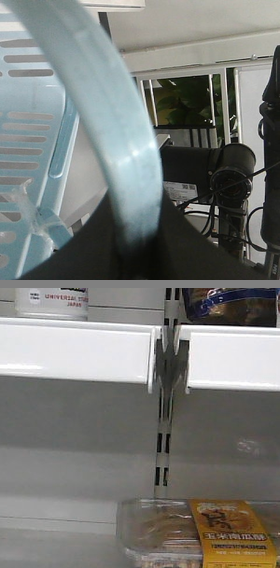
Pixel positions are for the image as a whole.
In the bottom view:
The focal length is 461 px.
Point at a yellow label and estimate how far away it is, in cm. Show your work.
Location: (232, 559)
Edges: (203, 562), (276, 554)
Span in pixels = sqrt((276 - 203)^2 + (562 - 554)^2) = 73 px
Actual span ≈ 7.1 cm
Distance = focal length * actual span / span in pixels = 461 * 7.1 / 73 = 44.8 cm
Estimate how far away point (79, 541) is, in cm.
65.5
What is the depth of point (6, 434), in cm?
64.2
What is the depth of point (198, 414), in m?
0.619
